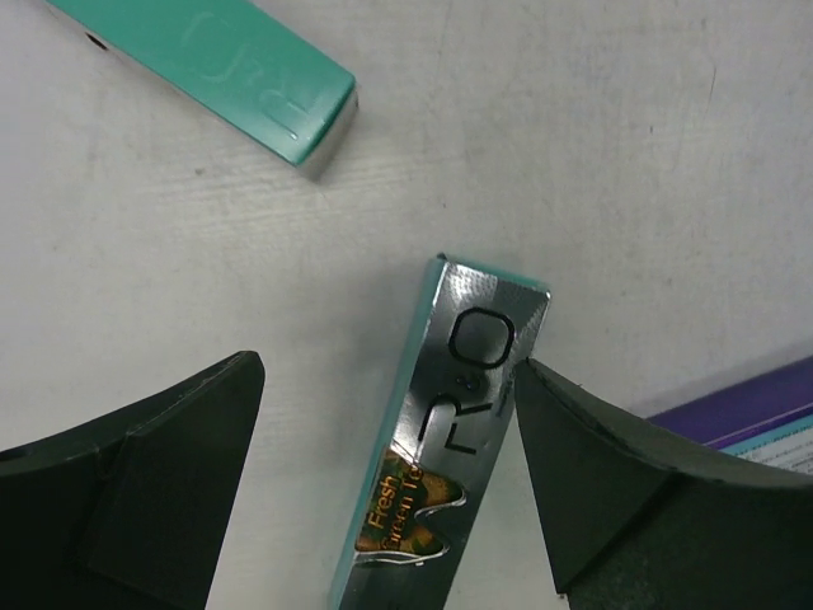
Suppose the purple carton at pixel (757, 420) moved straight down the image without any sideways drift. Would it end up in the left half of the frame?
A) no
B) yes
A)
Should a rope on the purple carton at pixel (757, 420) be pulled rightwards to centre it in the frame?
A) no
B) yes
A)
